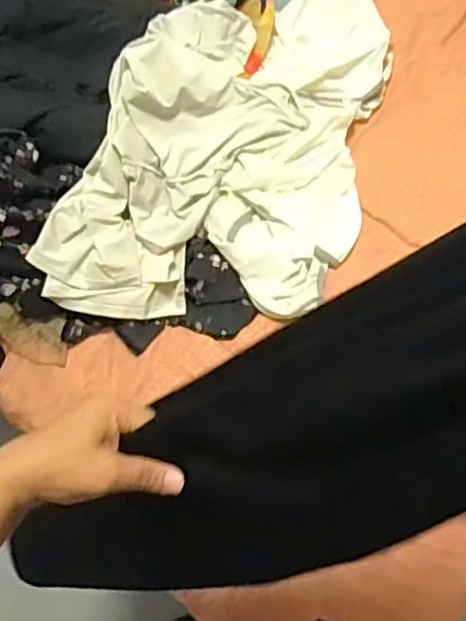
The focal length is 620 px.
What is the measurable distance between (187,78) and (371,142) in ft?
1.080

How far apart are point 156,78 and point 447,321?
63.2 cm

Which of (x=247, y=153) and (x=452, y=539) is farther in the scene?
(x=247, y=153)

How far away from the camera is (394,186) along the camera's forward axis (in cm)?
98.0

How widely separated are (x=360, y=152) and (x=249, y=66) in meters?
0.237

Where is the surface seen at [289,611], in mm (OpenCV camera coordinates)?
(67, 351, 755)

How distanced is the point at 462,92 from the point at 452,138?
0.098 meters

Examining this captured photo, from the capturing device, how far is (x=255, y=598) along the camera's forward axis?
76.2 centimetres

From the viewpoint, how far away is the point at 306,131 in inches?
36.94

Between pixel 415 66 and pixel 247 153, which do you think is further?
pixel 415 66

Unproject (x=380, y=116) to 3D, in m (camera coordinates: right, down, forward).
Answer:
(0.254, -0.334, 1.026)

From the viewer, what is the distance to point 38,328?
888 mm

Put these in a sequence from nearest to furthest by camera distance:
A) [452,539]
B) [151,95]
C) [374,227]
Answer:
[452,539], [151,95], [374,227]

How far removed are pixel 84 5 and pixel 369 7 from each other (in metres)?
0.471

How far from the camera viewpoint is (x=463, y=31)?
42.62 inches

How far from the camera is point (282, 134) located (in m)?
0.922

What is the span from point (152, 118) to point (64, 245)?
22.4 centimetres

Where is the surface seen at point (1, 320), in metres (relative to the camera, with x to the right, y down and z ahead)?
(-0.323, 0.012, 0.879)

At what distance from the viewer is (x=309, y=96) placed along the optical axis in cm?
97.9

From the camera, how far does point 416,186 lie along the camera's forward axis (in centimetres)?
97.9

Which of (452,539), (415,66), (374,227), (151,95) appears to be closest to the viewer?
(452,539)

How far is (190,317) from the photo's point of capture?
0.908m

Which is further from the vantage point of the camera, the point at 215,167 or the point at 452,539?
the point at 215,167
